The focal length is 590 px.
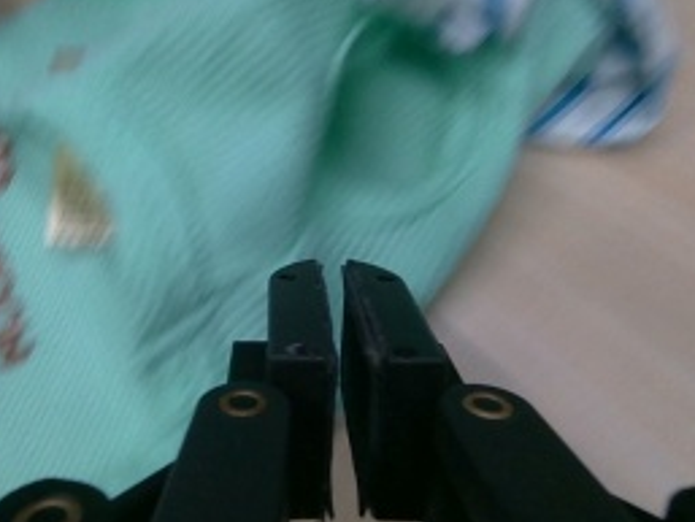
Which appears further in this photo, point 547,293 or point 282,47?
point 547,293

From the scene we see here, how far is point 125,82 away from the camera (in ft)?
0.40

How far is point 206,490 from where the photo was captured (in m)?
0.05

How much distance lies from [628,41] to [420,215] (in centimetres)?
7.1

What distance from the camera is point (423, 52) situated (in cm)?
15.1

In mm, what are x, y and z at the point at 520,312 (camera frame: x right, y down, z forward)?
(38, 12, 139)

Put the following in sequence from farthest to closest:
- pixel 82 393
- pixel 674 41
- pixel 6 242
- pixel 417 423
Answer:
pixel 674 41 > pixel 6 242 > pixel 82 393 > pixel 417 423

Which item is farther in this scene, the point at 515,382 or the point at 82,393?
the point at 515,382

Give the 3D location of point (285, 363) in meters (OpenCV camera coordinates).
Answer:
(-0.008, 0.013, 0.073)

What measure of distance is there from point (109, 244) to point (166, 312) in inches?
0.77

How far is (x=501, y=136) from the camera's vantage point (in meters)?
0.14

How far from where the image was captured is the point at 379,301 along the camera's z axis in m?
0.09

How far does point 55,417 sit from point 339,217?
2.77 inches

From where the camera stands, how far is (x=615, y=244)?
0.481 ft

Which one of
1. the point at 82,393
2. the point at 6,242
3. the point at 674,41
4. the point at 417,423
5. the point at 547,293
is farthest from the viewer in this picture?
the point at 674,41

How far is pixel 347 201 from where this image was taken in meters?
0.13

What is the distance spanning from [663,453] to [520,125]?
76 mm

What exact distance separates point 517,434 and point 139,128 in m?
0.10

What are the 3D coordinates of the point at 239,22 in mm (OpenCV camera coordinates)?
(-22, -48, 116)

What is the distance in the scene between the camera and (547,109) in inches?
6.07

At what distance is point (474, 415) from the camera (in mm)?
68

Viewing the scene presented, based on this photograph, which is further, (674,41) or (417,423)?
(674,41)

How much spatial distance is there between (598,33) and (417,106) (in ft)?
0.15
